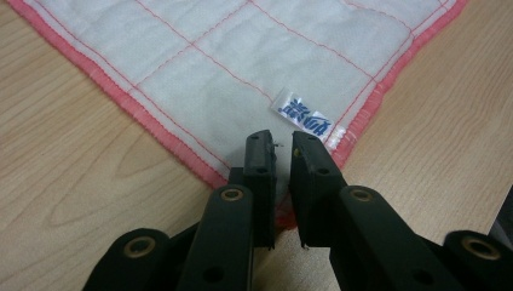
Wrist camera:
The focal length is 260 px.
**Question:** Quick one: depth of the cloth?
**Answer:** 0.135 m.

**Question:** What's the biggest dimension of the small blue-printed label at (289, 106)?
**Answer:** 0.030 m.

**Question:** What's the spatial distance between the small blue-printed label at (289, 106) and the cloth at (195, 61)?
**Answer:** 0.054 m.

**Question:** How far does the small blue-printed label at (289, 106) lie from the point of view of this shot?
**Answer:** 0.129 m.

